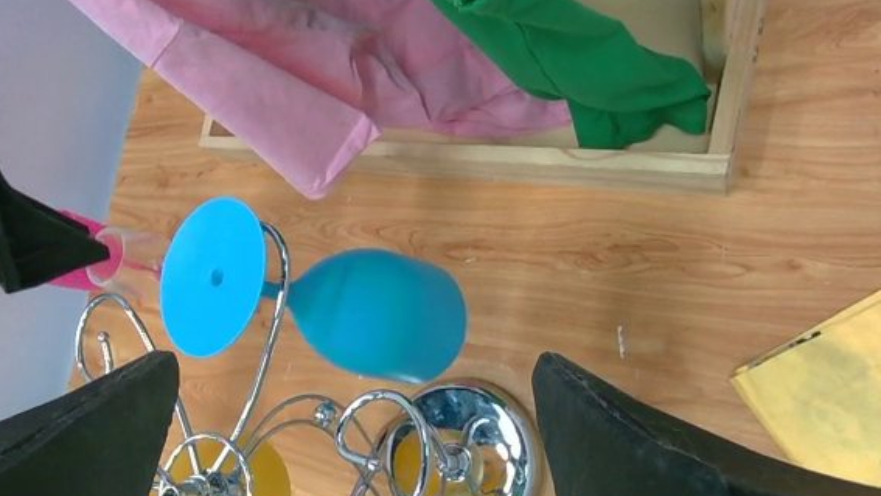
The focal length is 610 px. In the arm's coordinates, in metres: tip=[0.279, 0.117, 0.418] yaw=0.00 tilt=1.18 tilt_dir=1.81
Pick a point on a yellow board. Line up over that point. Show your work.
Yellow board: at (813, 391)
Spot straight below the gripper: (617, 420)
Error right in the image ≈ 0.134 m
Error up in the image ≈ 0.017 m
Image right, in the arm's axes = (cos(yaw), sin(yaw)) = (cos(0.00), sin(0.00)) = (1.000, 0.000)
Image up, in the arm's axes = (-sin(yaw), cos(yaw)) = (0.000, 1.000)
Move = error right · image right + error up · image up = 0.134 · (1.000, 0.000) + 0.017 · (0.000, 1.000) = (0.134, 0.017) m
Goal = tip + move = (0.279, 0.117) + (0.134, 0.017) = (0.413, 0.134) m
Distance to move = √(0.134² + 0.017²) = 0.135 m
Lined up before the move (within 0.02 m)? 0.135 ≥ 0.02, so no
